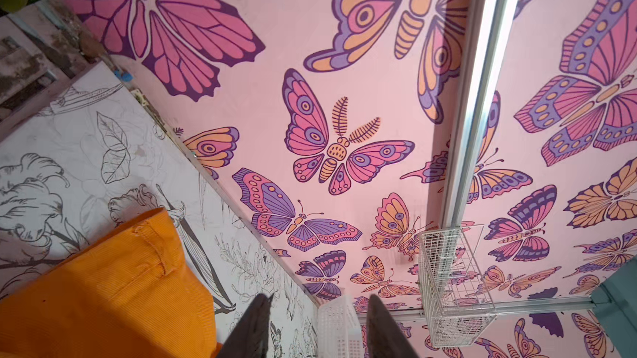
Estimate the left/right move needed to align the gripper with the orange cloth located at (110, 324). In cm, please. Round it.
17 centimetres left
What's the z-distance of the orange cloth from the camera? In cm, please. Round it.
~20 centimetres
How far vertically does the orange cloth sit from the gripper's forward line, in the gripper's own frame? In cm, please. Round it.
11 centimetres down
